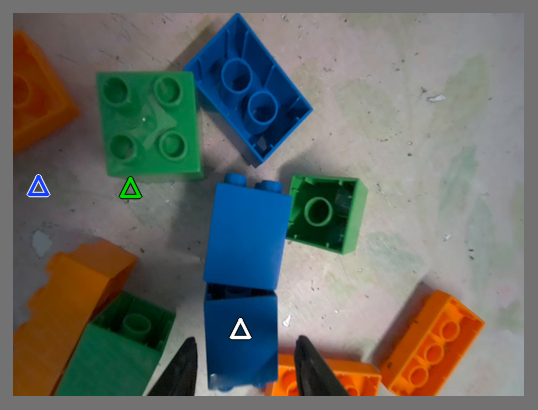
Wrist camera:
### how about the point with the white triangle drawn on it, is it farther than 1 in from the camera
yes

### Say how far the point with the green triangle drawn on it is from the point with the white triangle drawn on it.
3.2 in

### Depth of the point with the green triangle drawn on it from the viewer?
I'd estimate 4.0 in.

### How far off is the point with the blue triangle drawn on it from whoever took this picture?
3.6 in or so.

